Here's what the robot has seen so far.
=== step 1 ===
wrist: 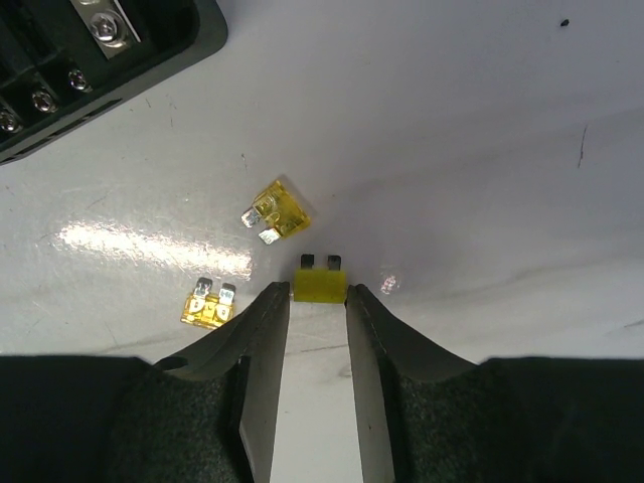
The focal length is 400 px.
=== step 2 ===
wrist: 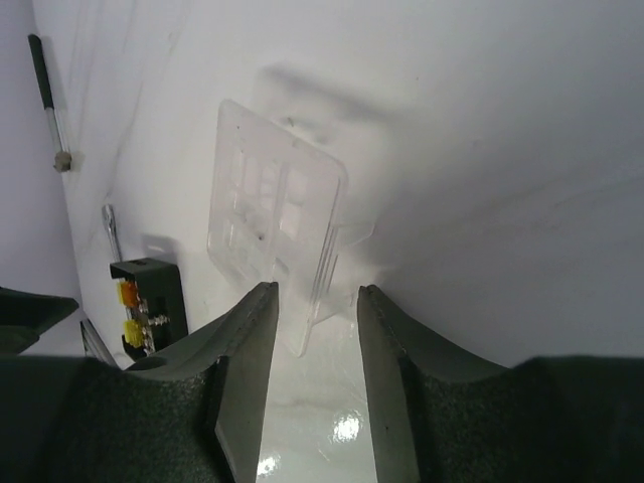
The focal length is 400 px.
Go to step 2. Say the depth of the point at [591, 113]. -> 91mm, roughly.
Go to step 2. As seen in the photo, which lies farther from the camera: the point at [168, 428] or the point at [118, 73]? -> The farther one is the point at [118, 73].
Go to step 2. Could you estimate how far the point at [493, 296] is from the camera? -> Depth: 116mm.
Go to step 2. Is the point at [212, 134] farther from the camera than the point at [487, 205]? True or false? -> True
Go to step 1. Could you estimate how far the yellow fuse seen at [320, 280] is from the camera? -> Approximately 147mm.
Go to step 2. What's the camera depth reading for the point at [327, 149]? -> Maybe 161mm.
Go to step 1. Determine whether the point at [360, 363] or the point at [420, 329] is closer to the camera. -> The point at [360, 363] is closer.
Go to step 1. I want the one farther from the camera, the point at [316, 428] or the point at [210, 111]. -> I'd go with the point at [316, 428].
